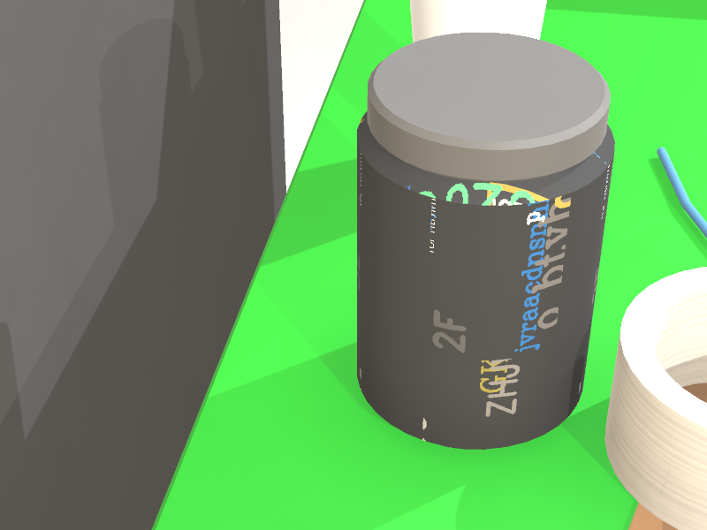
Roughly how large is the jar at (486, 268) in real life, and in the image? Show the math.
Actual span ≈ 14.7 cm
Opposite edges: (486, 32), (486, 449)
Span in the image = 449 - 32 = 417 px
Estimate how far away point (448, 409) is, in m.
0.458
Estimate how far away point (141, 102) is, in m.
0.771
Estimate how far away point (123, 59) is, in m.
0.730
